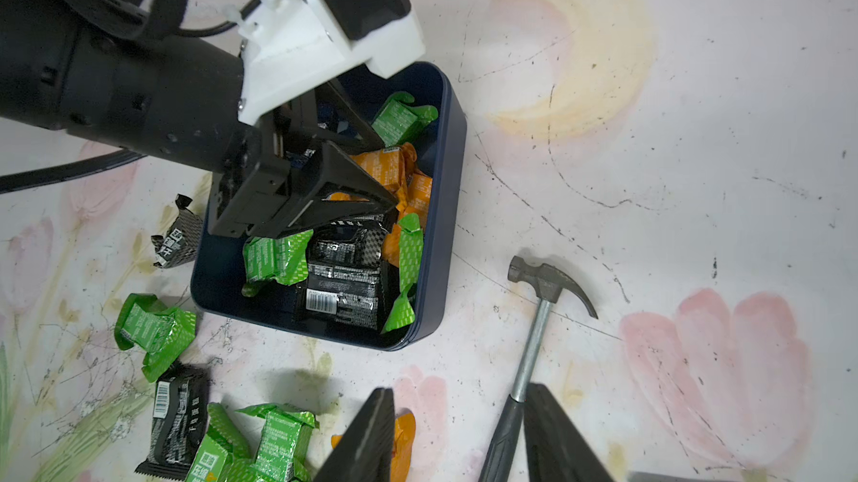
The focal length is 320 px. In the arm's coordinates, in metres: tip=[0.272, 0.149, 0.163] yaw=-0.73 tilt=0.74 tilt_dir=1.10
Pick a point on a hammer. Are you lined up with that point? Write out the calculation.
Hammer: at (534, 332)
Where the gripper would land if it went straight down: (505, 347)
Gap right in the picture ~ 0.022 m
Gap up in the picture ~ 0.012 m
Picture right, in the arm's axes = (cos(yaw), sin(yaw)) = (cos(-0.73), sin(-0.73)) = (0.745, -0.667)
Picture up, in the arm's axes = (-sin(yaw), cos(yaw)) = (0.667, 0.745)
Move = gap right * picture right + gap up * picture up = 0.022 * (0.745, -0.667) + 0.012 * (0.667, 0.745) = (0.024, -0.006) m
Goal = tip + move = (0.272, 0.149) + (0.024, -0.006) = (0.296, 0.143) m
Distance to move = sqrt(0.024**2 + (-0.006)**2) = 0.025 m
Lined up (within 0.02 m)? 0.025 >= 0.02, so no
